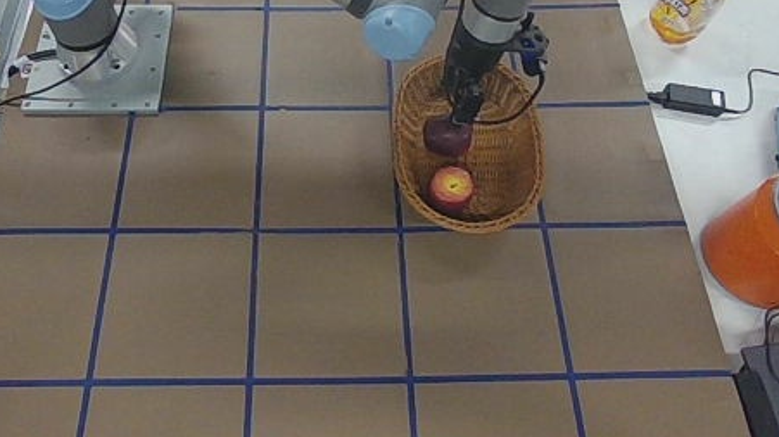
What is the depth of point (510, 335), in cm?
97.5
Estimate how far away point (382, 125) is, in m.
1.152
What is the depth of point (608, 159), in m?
1.121
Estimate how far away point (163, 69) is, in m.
1.212
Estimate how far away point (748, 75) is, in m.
1.300
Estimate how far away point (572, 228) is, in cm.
105.6
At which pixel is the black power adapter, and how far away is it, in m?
(698, 101), 1.260 m
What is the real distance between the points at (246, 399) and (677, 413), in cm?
62.3
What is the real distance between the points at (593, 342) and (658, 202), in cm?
28.0
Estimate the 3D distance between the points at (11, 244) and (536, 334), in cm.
85.3
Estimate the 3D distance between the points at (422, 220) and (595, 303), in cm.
29.5
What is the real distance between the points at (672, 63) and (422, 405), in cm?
88.3
